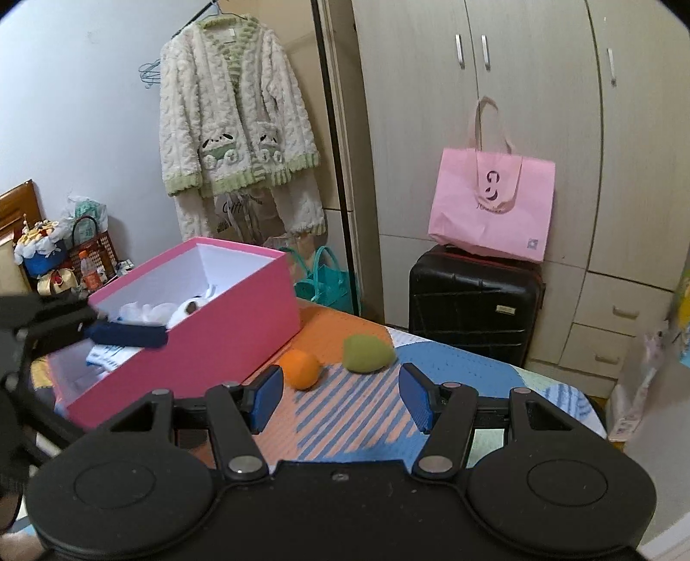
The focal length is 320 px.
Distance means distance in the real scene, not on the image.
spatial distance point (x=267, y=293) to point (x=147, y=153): 138 cm.
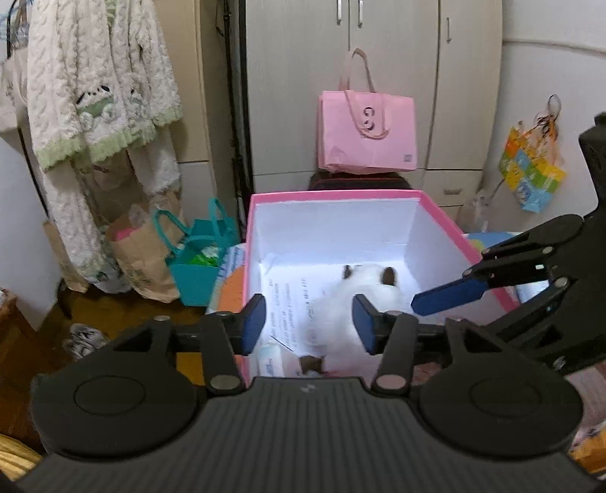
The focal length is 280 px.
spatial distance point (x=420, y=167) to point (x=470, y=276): 100 cm.
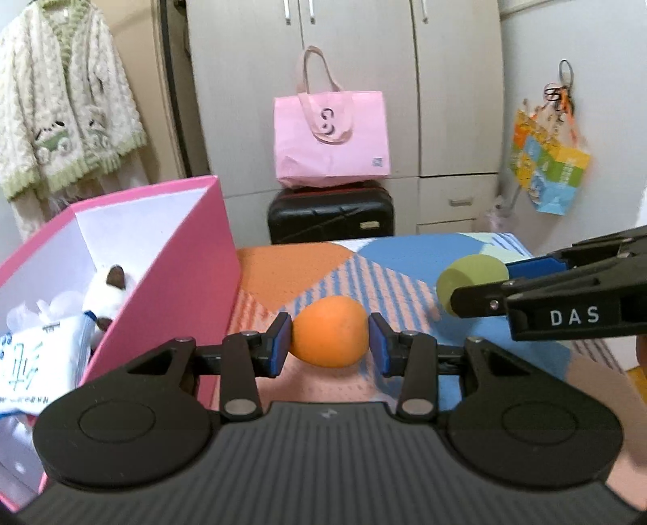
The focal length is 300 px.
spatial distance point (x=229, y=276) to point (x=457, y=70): 96 cm.
